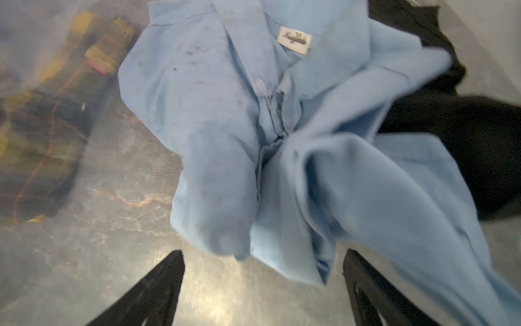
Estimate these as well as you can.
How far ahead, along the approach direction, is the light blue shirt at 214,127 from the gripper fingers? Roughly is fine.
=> about 7 centimeters
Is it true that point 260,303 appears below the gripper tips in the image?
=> yes
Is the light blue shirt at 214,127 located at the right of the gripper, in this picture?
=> no
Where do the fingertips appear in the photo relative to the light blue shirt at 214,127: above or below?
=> below
